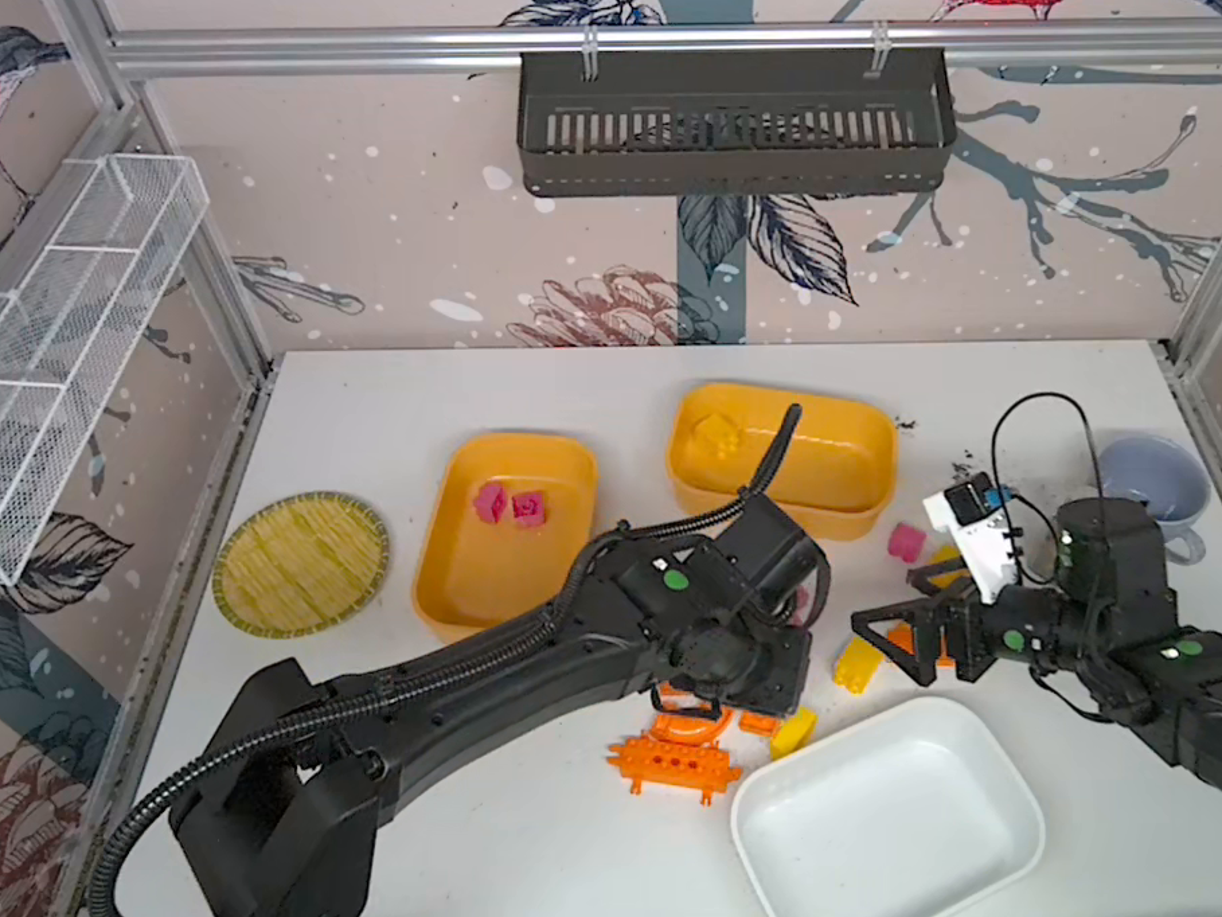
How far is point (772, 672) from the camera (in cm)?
73.2
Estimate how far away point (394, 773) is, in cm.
45.4
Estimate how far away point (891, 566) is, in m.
1.044
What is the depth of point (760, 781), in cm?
82.6
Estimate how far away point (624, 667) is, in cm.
55.8
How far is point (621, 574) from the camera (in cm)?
59.3
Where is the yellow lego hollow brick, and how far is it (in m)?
(715, 432), 1.133 m
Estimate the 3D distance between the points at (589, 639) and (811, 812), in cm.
43.4
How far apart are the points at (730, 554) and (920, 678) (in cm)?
20.6
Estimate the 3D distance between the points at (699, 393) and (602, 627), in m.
0.637
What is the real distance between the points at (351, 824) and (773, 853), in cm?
51.4
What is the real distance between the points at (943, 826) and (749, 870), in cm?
19.4
